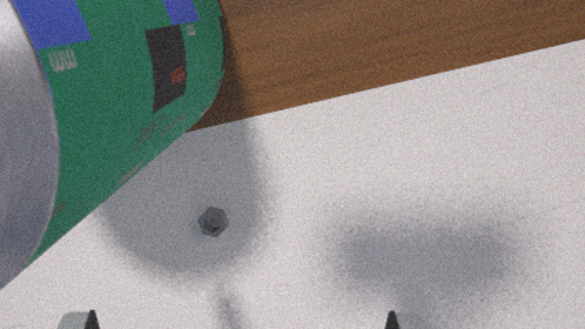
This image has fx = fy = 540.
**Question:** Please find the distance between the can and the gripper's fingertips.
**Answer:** About 6.5 centimeters.

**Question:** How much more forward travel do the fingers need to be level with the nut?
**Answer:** About 7.9 centimeters.

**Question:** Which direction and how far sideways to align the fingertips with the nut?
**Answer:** Left 1.3 centimeters.

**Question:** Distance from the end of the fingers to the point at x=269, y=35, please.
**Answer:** About 10.1 centimeters.

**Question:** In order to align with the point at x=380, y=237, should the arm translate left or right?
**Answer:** Right.

